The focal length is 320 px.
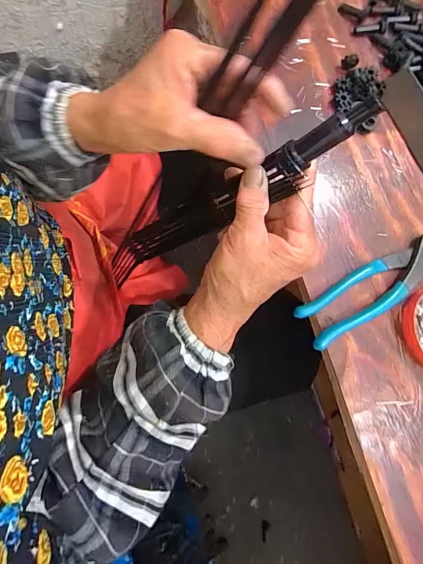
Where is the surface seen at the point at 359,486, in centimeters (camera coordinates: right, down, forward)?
(37.1, 48.3, 103.1)

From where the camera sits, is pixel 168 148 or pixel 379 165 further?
pixel 379 165

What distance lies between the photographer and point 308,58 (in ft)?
1.138

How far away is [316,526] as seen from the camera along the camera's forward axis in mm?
1032

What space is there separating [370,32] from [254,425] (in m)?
1.030

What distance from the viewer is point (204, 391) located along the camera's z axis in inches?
9.87

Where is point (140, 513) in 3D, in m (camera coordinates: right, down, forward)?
(-0.053, 0.151, 0.269)

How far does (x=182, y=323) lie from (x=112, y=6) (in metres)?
0.799

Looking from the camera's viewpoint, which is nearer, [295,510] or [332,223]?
[332,223]

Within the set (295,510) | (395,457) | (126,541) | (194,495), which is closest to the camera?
(126,541)

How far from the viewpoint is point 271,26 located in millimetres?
139

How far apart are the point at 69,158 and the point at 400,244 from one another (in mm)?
324

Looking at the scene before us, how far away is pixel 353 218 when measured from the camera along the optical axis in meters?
0.332

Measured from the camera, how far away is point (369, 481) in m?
0.315

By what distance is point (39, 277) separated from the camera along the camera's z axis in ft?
0.851

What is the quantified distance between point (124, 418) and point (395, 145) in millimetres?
383

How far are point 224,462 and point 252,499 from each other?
104 millimetres

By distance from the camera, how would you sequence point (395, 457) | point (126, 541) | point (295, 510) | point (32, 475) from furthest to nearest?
point (295, 510) → point (395, 457) → point (126, 541) → point (32, 475)

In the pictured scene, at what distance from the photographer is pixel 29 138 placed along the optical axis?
0.199 meters

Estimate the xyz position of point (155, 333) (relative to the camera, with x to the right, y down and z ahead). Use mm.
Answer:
(-45, 32, 259)

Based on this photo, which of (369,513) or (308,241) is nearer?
(308,241)

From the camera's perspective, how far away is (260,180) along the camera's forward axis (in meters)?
0.230

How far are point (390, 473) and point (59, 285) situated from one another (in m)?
0.315
